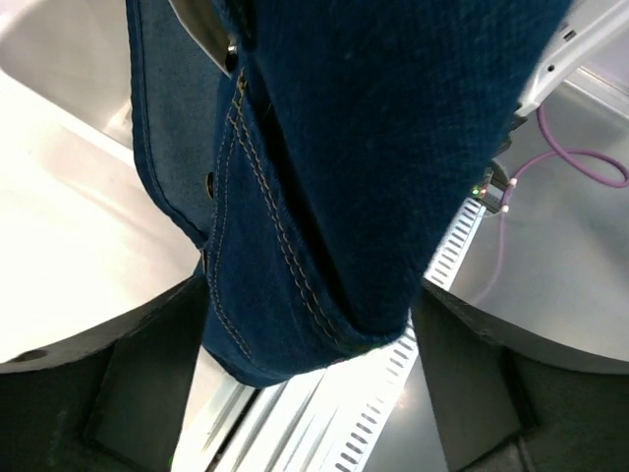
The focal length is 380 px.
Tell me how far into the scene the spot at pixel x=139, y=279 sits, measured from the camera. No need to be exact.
About 41 cm
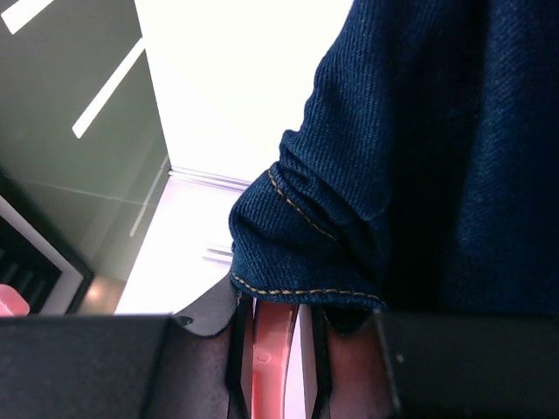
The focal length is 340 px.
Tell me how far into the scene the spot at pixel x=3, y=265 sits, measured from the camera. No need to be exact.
About 235 cm
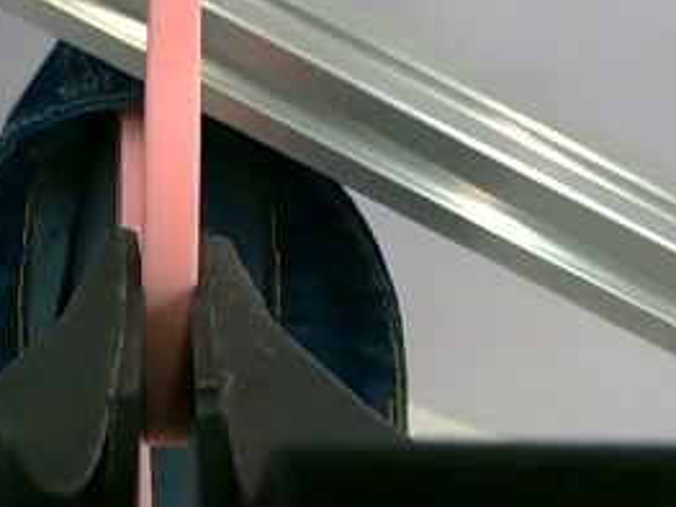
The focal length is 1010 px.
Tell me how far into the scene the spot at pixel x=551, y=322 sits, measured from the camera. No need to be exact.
About 81 cm
